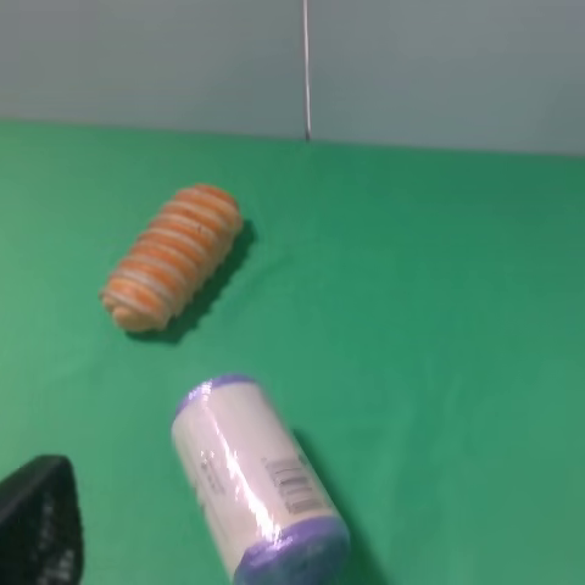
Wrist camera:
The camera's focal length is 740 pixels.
**Question:** Where along the depth axis is the can at (278, 529), counting from the camera?
**Answer:** Looks like 35.8 cm.

**Question:** Find the left/right offset of the can at (278, 529) relative to the tips of the gripper.
**Answer:** Probably 2.3 cm to the left.

**Question:** image from the wrist: is it up or down to get on the can at (278, 529)
**Answer:** The answer is down.

